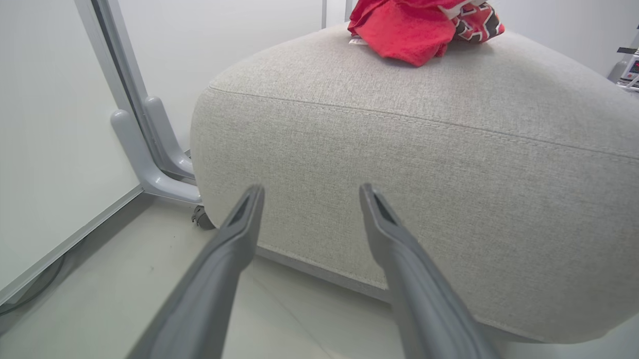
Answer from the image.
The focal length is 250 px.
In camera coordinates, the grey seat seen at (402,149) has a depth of 23.0 centimetres.
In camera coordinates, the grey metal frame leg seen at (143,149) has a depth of 54.2 centimetres.
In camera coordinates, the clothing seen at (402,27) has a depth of 25.9 centimetres.
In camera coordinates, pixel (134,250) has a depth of 50.7 centimetres.
